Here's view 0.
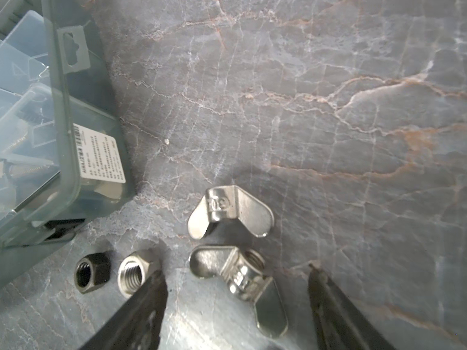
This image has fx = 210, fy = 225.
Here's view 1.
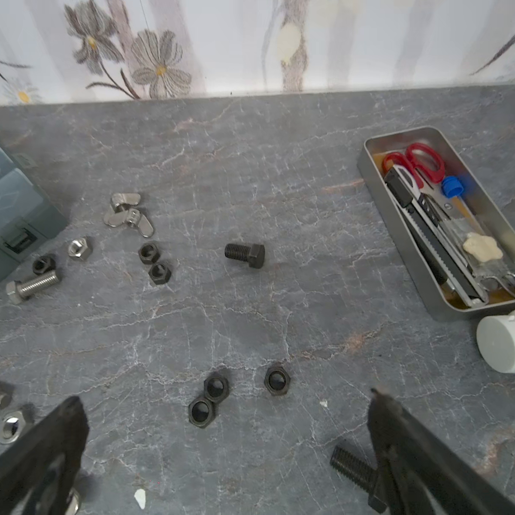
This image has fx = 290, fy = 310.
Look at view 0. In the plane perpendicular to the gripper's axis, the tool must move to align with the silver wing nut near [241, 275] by 0.004 m to the right and 0.001 m up.
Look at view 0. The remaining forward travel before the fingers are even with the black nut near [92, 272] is 0.031 m.
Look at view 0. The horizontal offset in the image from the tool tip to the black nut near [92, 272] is 0.093 m to the left.
